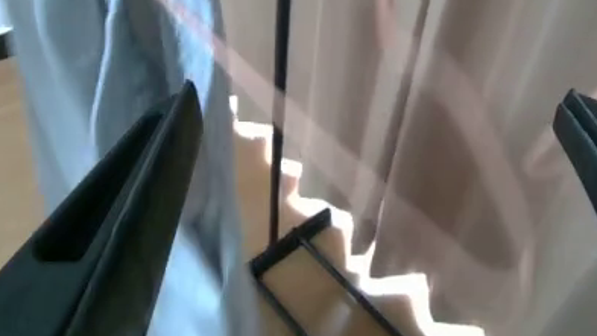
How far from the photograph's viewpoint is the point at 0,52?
1790 millimetres

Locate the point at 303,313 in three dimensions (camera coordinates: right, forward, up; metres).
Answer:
(0.013, 1.153, -0.329)

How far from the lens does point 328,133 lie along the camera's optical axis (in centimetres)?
110.0

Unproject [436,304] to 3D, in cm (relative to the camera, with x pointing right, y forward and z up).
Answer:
(33.1, 118.2, -32.5)

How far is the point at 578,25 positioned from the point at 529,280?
1.714 feet

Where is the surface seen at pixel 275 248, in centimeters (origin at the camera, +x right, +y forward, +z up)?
(-5.4, 125.3, -19.7)

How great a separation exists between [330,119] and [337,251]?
0.365 meters

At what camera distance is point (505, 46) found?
0.671 m

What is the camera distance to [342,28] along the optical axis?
0.856 meters

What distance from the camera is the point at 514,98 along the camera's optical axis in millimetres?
710

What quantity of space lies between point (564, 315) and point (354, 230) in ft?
1.680

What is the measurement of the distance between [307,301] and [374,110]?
49.7 centimetres

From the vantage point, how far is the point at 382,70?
2.773 feet

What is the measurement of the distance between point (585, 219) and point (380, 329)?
544 mm

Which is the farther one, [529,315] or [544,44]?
[529,315]

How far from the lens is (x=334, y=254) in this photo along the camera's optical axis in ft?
4.080

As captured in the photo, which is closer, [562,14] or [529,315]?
[562,14]

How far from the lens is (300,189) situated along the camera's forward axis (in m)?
1.385

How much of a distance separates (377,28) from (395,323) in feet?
2.227

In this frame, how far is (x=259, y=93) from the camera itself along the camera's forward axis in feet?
4.149
